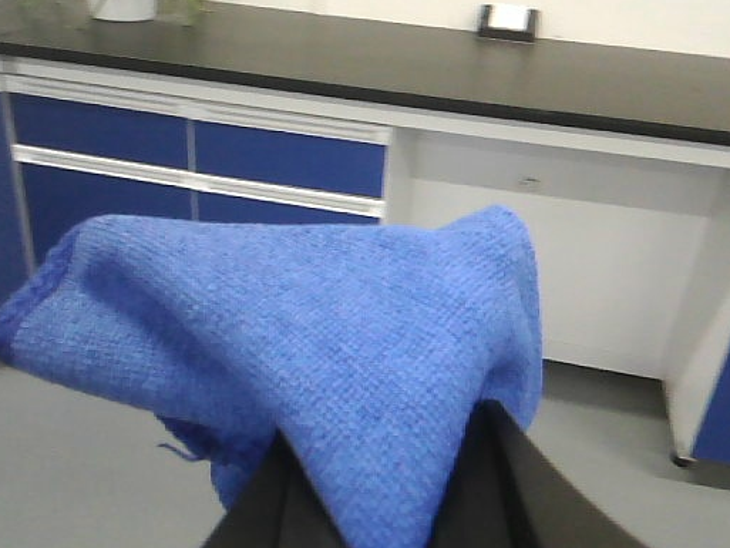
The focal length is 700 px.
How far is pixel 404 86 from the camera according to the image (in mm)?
1262

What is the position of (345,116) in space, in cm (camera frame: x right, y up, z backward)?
(-3.6, 28.7, -127.6)

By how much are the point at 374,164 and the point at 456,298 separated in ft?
4.019

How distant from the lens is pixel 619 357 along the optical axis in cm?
177.4

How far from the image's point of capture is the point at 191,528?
4.334 ft

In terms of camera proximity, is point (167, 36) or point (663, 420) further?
point (663, 420)

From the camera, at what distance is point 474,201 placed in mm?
1661

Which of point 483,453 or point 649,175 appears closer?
point 483,453

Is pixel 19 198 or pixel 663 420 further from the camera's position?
pixel 663 420

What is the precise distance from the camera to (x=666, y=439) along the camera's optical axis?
63.64 inches

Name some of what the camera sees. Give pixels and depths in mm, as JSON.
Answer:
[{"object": "blue cloth", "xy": [281, 332], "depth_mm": 105}]

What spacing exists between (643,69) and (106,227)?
1604 millimetres

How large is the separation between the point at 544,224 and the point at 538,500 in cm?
163.1

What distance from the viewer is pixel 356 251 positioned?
0.124 meters

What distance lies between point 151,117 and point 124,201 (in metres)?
0.203

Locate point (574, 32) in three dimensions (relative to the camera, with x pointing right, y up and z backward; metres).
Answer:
(0.530, 0.615, -1.775)

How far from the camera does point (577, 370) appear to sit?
182.9 cm

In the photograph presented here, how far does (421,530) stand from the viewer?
8.5cm
